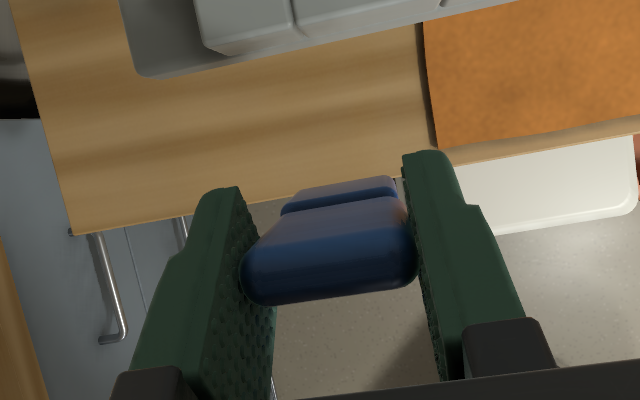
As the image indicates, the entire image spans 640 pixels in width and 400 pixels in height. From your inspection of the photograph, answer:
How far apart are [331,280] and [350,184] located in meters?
0.064

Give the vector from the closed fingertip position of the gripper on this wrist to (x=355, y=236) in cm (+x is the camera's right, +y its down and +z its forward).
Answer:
(0.4, 0.1, -2.7)

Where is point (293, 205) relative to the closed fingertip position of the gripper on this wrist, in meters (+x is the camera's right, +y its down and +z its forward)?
(-0.012, -0.005, 0.017)

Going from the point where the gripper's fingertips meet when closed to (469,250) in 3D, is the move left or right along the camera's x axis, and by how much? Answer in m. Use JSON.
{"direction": "right", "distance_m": 0.023}

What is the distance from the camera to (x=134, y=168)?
0.370 m

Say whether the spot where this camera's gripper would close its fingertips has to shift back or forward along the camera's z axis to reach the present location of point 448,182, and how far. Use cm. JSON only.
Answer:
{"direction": "back", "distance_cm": 2.7}

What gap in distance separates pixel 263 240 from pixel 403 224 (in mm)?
32

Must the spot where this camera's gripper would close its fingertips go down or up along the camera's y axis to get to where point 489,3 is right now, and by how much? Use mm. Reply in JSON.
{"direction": "up", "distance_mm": 73}

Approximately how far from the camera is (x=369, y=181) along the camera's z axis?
161 mm

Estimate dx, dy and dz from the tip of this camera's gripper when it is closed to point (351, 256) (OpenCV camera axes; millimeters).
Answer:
(3, 5, -29)

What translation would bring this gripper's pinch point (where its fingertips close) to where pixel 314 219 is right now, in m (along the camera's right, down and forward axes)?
(-0.005, -0.002, -0.003)

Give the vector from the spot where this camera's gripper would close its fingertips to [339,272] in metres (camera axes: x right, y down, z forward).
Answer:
(0.000, 0.008, -0.029)

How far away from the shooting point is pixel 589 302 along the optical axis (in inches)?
49.05

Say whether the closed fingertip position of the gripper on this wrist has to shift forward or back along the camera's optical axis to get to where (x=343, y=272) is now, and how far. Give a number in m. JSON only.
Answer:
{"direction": "back", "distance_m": 0.029}

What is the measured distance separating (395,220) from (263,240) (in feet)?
0.100

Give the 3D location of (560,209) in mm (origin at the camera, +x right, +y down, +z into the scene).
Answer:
(335, 13, 691)

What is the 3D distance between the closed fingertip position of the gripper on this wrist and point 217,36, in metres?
0.065

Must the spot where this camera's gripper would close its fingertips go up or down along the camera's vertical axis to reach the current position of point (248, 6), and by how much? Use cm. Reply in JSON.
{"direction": "up", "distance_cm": 6.2}

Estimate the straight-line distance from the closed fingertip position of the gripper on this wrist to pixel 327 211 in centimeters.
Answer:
0.6

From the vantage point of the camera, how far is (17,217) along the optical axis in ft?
1.696
